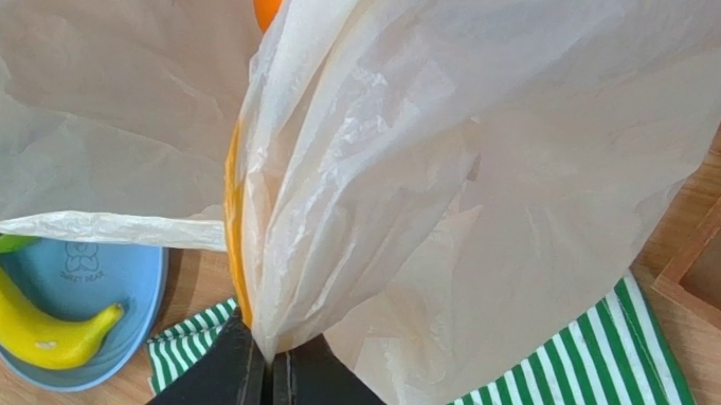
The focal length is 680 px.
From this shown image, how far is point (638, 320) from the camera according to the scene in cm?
31.9

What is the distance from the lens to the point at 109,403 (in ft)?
1.507

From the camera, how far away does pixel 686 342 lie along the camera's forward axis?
0.323 meters

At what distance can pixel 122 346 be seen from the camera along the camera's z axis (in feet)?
1.432

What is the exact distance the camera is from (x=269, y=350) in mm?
108

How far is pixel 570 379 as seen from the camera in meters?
0.331

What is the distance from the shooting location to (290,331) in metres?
0.107

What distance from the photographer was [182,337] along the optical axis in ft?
1.368

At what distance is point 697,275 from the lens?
1.050ft

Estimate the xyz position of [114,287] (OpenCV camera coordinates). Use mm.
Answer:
(-172, 59, 457)
